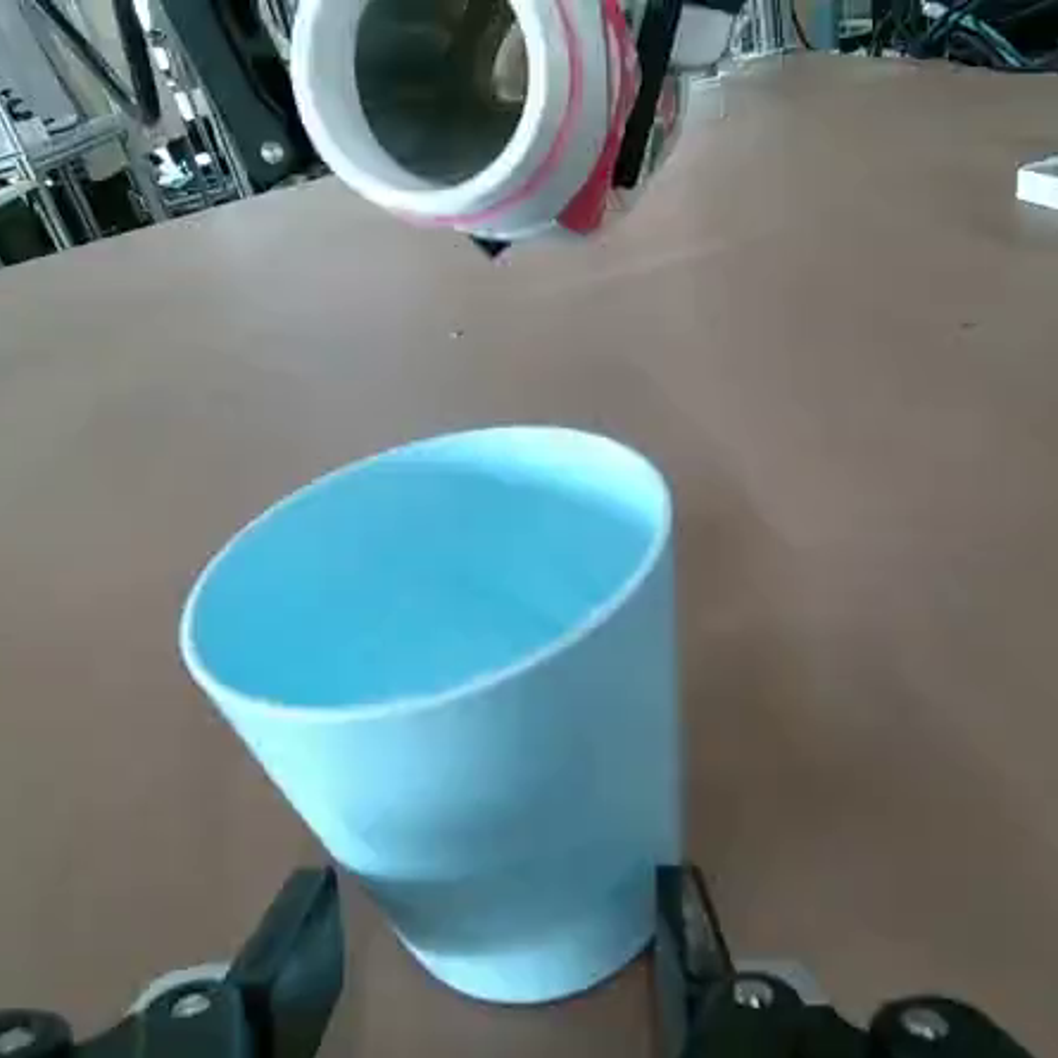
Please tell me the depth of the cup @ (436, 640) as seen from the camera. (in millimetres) Approx. 180 millimetres.
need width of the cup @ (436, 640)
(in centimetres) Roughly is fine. Approx. 6 centimetres.
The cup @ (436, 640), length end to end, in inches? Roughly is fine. Approx. 4 inches.
